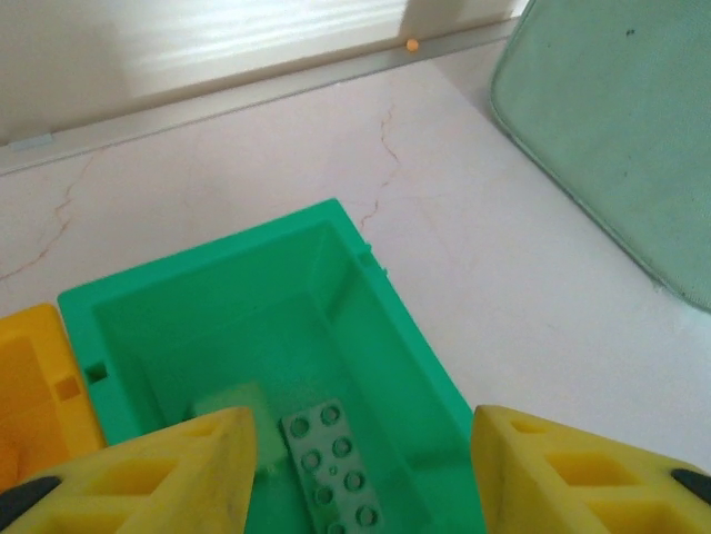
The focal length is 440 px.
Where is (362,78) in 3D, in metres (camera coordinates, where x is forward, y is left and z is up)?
(0.359, -0.006, 0.155)

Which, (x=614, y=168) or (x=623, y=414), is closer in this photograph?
(x=623, y=414)

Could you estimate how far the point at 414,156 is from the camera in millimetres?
333

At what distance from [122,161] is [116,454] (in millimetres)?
256

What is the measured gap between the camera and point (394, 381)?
0.204 metres

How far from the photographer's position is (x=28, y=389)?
0.604 ft

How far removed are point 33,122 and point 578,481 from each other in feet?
1.134

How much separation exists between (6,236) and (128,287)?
0.136 m

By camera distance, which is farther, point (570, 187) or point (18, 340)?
point (570, 187)

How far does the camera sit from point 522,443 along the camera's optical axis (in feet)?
0.238

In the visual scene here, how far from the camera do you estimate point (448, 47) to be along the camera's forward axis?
0.405 metres

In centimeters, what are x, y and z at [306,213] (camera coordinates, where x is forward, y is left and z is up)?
(19.9, 2.3, 2.4)

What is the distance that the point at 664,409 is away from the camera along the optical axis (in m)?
0.283

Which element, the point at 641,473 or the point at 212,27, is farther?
the point at 212,27

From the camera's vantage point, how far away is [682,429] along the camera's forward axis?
0.915 feet

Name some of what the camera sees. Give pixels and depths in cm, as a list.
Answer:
- studded green brick (332, 462): 22.0 cm
- glossy green bin (201, 268): 17.8 cm

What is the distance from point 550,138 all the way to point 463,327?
168mm

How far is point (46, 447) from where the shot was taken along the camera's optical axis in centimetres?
19.8
